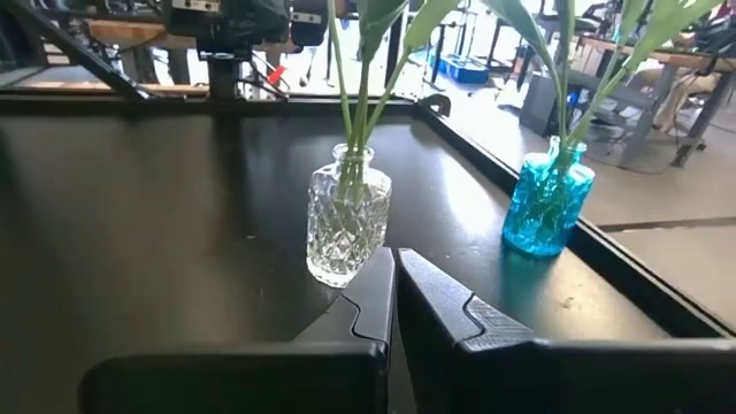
Query: Which one is deeper in the image, the spot at (108, 351) or the spot at (101, 236)? Use a full sentence.
Result: In this photo, of the spot at (101, 236) and the spot at (108, 351), the more distant one is the spot at (101, 236).
Query: depth from camera for the spot at (431, 53)
In cm, please. Round it. Use a full sentence.
Result: From where the picture was taken, the spot at (431, 53) is about 458 centimetres away.
Query: Which is further off, the spot at (124, 44) or the spot at (673, 79)? Use a full sentence.
Result: Out of the spot at (124, 44) and the spot at (673, 79), the one further from the camera is the spot at (673, 79).
Query: distance from camera to the spot at (304, 291), in cm? Round it. Use a full sentence.
Result: The spot at (304, 291) is at a depth of 30 centimetres.
Query: camera to the spot at (497, 252) distance pls
In cm, please. Round it. Use a full sentence.
Result: The distance from the camera to the spot at (497, 252) is 37 centimetres.
Query: What is the distance between the spot at (673, 79) and the spot at (124, 44), measured point to point, in cm? Round it. Use a full sentence.
Result: The direct distance between the spot at (673, 79) and the spot at (124, 44) works out to 329 centimetres.
